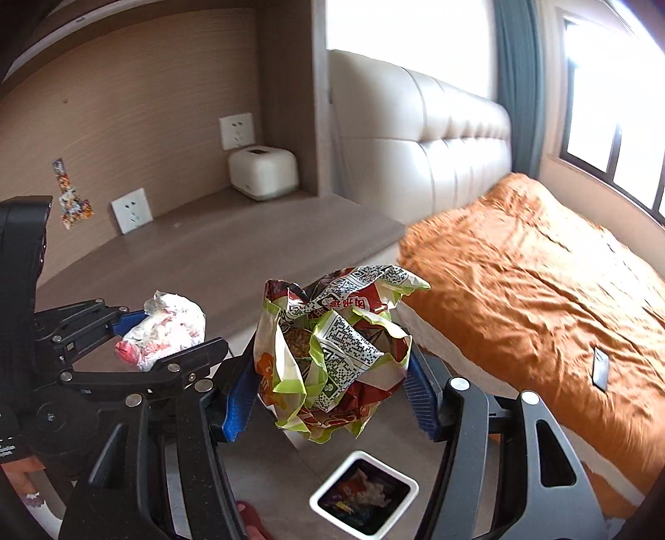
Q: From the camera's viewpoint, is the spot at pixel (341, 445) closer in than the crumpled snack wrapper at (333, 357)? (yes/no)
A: no
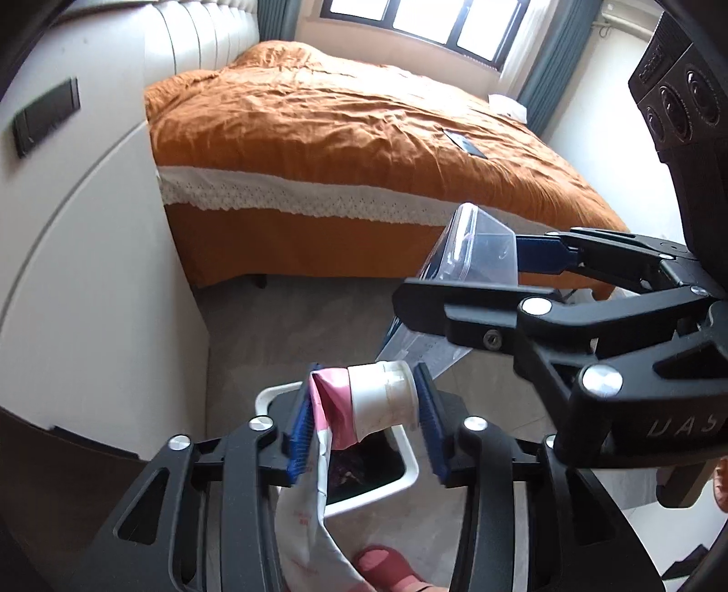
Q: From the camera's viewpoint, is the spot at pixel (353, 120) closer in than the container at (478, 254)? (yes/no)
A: no
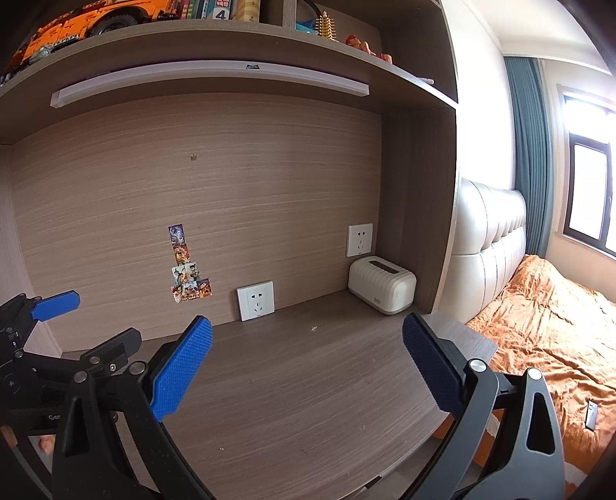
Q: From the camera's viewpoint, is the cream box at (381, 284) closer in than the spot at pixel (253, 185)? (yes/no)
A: no
